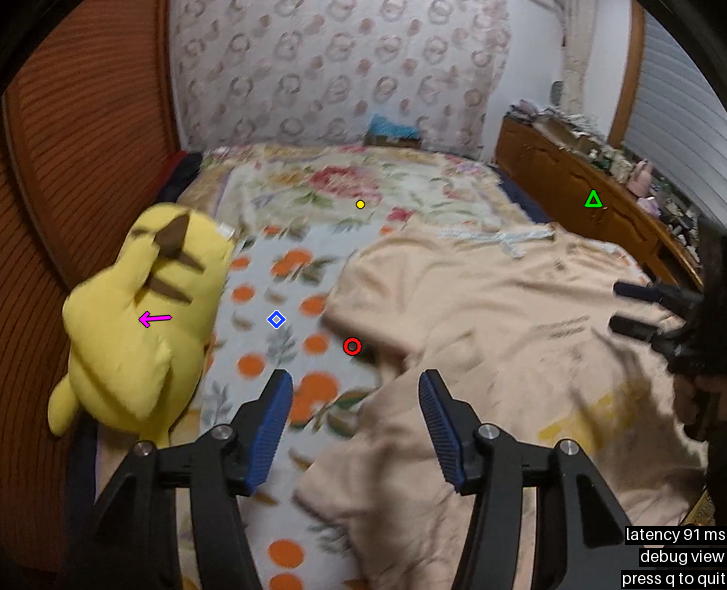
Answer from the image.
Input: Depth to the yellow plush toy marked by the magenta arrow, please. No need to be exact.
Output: 29 centimetres
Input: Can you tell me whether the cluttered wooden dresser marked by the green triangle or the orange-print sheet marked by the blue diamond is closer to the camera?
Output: the orange-print sheet
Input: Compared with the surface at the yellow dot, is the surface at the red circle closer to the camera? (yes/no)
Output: yes
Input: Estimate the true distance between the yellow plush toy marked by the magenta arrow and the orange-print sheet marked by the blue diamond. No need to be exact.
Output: 23 centimetres
